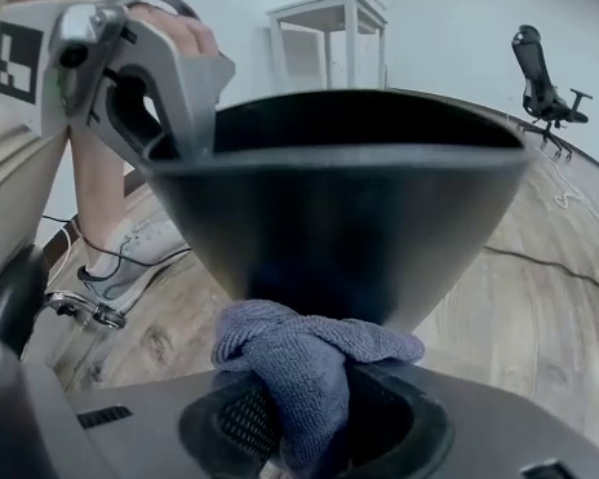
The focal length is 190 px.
which farther the spot at pixel [378, 366] vs the spot at pixel [180, 267]: The spot at pixel [180, 267]
additional distance the spot at pixel [430, 355] beyond the blue-grey cloth at [302, 363]: 127 mm
the spot at pixel [316, 384] z-depth: 66 mm
line length the spot at pixel [180, 267] to the spot at pixel [266, 93]: 1400 mm
further back: the spot at pixel [243, 375] or the spot at pixel [266, 93]: The spot at pixel [266, 93]
range to the spot at pixel [396, 337]: 82 mm
